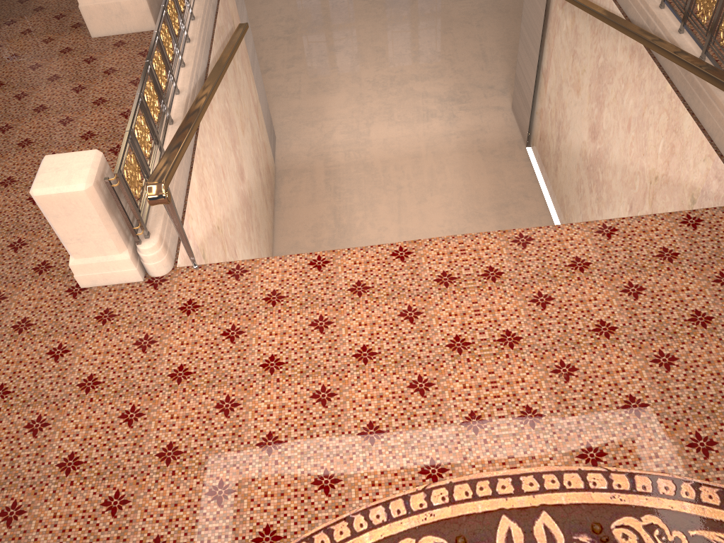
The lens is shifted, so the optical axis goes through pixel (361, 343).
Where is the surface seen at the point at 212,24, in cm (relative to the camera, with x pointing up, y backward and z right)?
(331, -648, -156)

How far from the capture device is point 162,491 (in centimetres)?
334

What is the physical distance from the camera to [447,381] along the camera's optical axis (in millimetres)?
3600

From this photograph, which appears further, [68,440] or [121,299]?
[121,299]

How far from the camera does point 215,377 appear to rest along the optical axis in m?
3.77

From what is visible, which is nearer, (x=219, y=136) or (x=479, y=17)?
(x=219, y=136)

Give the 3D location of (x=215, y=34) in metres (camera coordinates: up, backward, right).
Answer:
(3.21, -6.48, -1.52)

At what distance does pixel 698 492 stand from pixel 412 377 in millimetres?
1571

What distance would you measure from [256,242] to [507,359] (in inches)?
181

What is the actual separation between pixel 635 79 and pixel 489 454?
4.33 meters

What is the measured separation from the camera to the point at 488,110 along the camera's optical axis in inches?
404

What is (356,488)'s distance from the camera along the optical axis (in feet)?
10.7

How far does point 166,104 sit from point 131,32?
7.78ft

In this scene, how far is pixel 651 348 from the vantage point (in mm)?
3609

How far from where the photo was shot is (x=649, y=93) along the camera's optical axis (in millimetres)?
5537

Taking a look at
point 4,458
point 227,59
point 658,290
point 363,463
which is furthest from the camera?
point 227,59

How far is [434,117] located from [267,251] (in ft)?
13.3

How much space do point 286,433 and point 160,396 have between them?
32.8 inches

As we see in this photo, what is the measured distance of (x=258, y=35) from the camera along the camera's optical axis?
12.5 metres

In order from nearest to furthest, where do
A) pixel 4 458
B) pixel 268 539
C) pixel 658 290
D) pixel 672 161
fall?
pixel 268 539, pixel 4 458, pixel 658 290, pixel 672 161

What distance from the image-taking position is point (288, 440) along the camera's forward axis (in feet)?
11.3

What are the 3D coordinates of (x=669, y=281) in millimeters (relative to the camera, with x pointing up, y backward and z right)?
(388, -3899, 1927)

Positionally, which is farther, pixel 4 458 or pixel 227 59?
pixel 227 59
